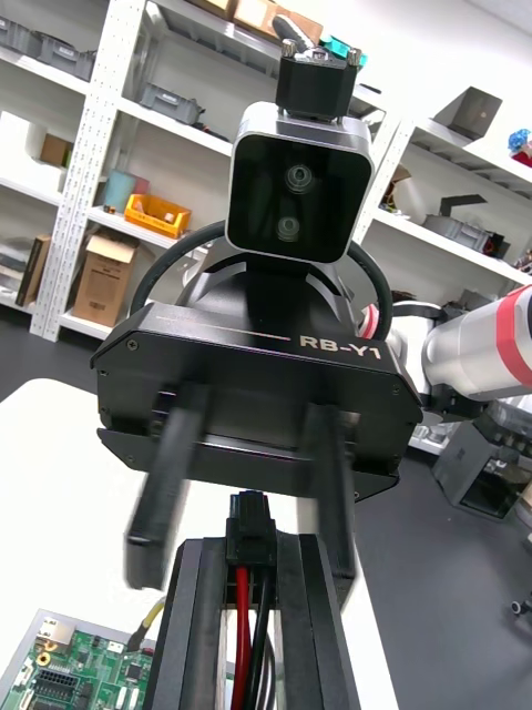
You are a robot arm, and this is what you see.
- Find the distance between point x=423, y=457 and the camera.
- 315.0 cm
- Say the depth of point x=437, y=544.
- 220.3 cm
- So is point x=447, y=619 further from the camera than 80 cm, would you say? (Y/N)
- Y
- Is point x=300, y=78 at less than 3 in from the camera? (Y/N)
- N
